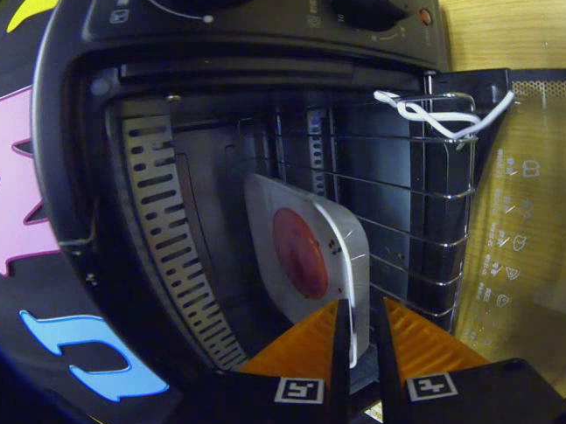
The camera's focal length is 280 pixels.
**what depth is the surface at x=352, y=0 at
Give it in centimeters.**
7.4 centimeters

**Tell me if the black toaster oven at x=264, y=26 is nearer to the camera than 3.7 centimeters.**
no

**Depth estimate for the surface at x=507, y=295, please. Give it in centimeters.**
12.5 centimeters

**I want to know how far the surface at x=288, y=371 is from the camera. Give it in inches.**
3.3 inches

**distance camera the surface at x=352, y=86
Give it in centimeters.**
10.4 centimeters

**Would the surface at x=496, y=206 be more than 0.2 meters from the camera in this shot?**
no

